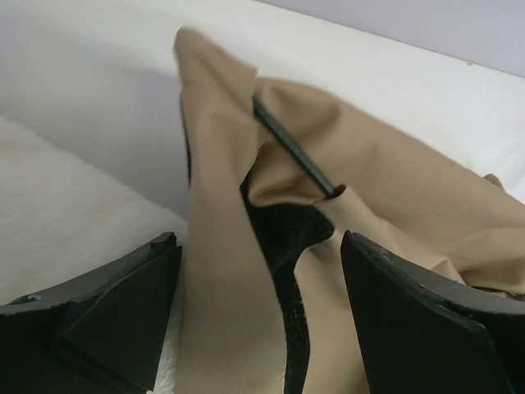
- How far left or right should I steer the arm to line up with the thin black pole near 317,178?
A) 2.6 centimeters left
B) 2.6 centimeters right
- B
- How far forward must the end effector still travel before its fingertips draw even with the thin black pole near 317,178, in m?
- 0.020 meters
